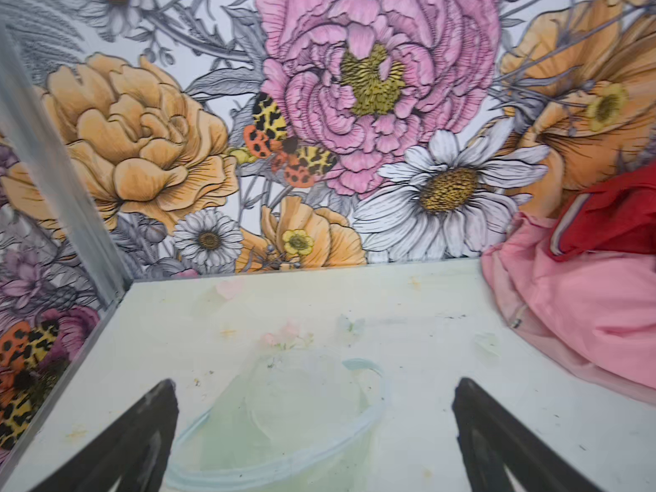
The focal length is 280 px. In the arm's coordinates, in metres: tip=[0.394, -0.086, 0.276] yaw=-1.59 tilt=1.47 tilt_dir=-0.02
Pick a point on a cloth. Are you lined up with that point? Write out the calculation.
Cloth: at (594, 309)
Going straight down, the gripper lands: below the image
Error right in the image ≈ 0.346 m
Error up in the image ≈ 0.199 m
Image right, in the arm's axes = (cos(yaw), sin(yaw)) = (cos(-1.59), sin(-1.59)) = (-0.019, -1.000)
Image up, in the arm's axes = (-sin(yaw), cos(yaw)) = (1.000, -0.019)
Move = error right × image right + error up × image up = 0.346 × (-0.019, -1.000) + 0.199 × (1.000, -0.019) = (0.192, -0.350) m
Target = tip + move = (0.394, -0.086) + (0.192, -0.350) = (0.586, -0.436) m
Distance to move = √(0.192² + (-0.350)²) = 0.399 m
Lined up (within 0.02 m)? 0.399 ≥ 0.02, so no
